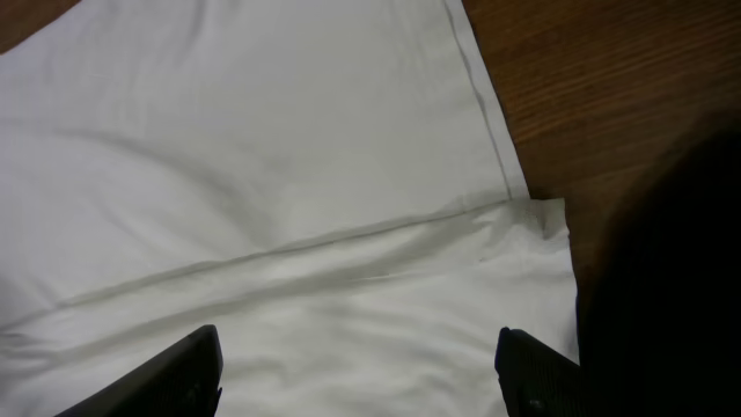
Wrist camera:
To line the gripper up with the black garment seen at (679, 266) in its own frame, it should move 14.7 centimeters right and 2.7 centimeters down.
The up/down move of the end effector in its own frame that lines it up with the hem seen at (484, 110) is 3.4 centimeters up.
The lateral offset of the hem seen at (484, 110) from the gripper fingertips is 6.4 centimeters right.
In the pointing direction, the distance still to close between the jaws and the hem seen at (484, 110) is 14.0 centimeters.
